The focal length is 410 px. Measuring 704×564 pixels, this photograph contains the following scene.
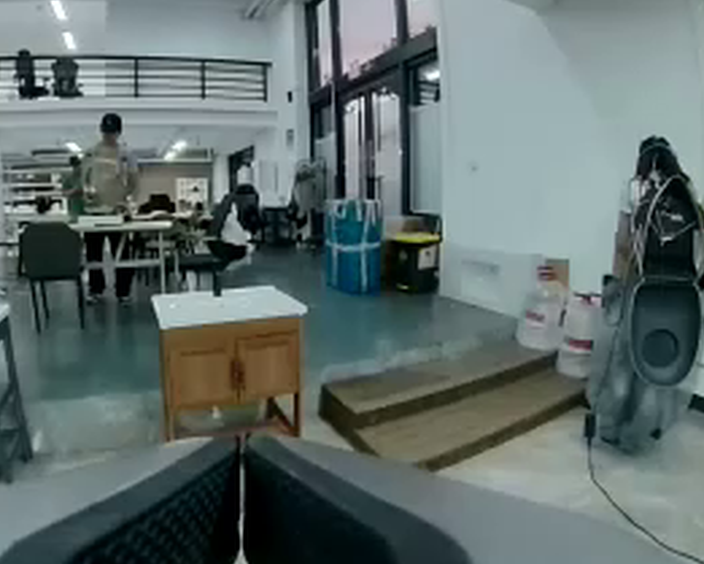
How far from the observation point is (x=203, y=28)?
272.99 inches

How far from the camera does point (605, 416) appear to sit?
2088 millimetres

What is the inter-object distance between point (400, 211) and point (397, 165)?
0.604 metres

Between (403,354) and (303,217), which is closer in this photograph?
(403,354)

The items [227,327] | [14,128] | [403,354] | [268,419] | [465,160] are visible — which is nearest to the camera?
[227,327]

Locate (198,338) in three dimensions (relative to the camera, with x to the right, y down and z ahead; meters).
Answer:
(-0.583, 0.227, 1.508)

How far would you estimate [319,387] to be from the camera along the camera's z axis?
2.317 m

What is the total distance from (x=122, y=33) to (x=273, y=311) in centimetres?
771.2

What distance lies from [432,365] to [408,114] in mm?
3566

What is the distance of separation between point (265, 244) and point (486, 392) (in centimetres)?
587.1

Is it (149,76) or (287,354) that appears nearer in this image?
(287,354)

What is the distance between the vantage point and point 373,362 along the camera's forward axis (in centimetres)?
248.0

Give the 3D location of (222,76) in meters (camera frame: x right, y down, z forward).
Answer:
(-2.425, -4.063, 7.236)

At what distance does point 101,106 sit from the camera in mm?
6182

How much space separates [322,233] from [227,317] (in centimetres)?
550.0

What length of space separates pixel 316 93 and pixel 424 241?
4.357 meters

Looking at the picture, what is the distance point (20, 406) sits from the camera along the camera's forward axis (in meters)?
1.492

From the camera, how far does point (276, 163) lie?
25.404 ft

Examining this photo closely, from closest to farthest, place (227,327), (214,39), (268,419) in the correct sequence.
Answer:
(227,327) → (268,419) → (214,39)

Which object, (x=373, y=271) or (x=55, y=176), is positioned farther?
(x=55, y=176)

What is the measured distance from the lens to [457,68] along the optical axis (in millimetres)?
3785

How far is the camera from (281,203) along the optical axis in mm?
7645

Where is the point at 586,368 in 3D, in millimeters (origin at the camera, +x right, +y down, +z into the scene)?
(1540, 566, 2638)
